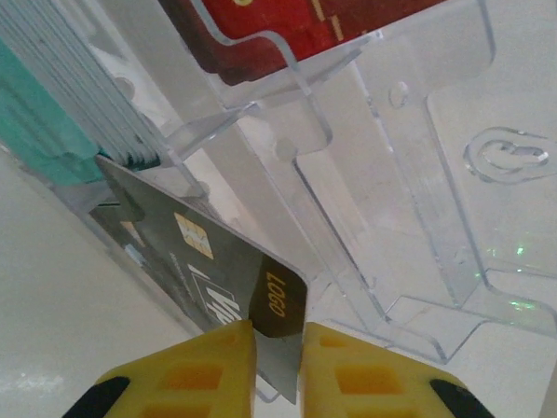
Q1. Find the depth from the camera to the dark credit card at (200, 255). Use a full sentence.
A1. The dark credit card at (200, 255) is at a depth of 8.1 centimeters.

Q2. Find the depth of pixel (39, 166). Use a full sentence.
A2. Pixel (39, 166) is at a depth of 11.1 centimeters.

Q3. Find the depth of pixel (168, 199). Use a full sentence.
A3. Pixel (168, 199) is at a depth of 7.6 centimeters.

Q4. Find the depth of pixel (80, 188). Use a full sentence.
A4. Pixel (80, 188) is at a depth of 11.7 centimeters.

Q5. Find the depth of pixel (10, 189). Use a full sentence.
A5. Pixel (10, 189) is at a depth of 11.0 centimeters.

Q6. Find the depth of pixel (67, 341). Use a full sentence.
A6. Pixel (67, 341) is at a depth of 12.5 centimeters.

